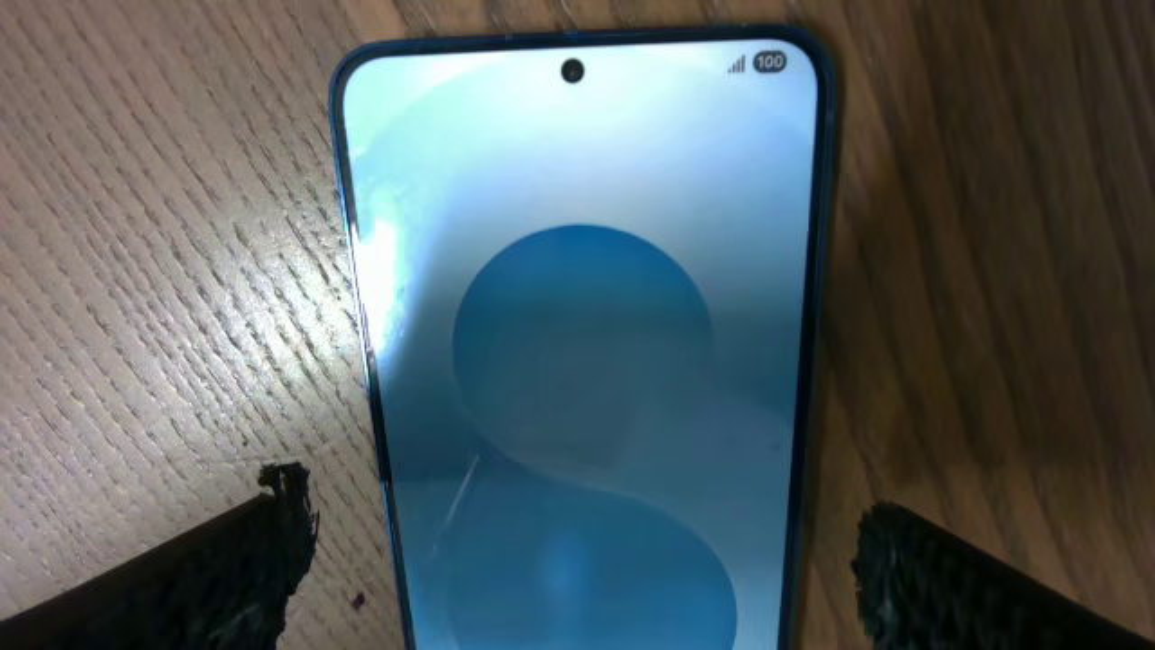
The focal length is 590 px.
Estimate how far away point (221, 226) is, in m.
0.102
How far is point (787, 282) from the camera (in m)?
0.100
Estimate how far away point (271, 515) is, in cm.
9.2
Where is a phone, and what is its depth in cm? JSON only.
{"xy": [583, 172], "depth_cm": 9.5}
